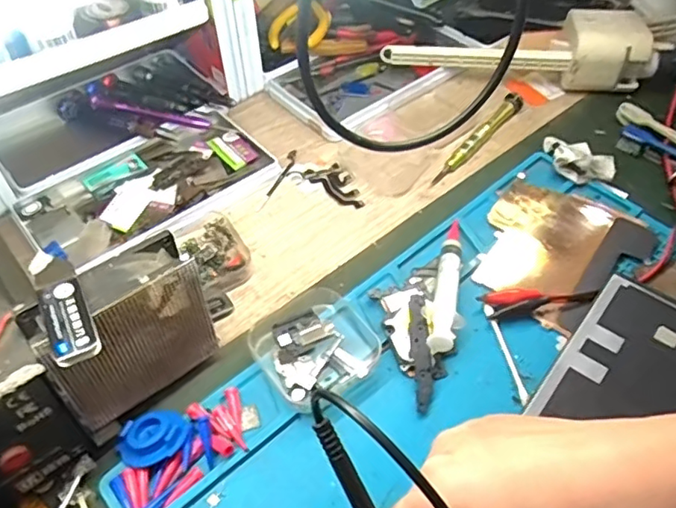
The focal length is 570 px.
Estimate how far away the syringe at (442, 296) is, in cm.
35.5
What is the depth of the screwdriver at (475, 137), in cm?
46.3
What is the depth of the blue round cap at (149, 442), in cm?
29.7
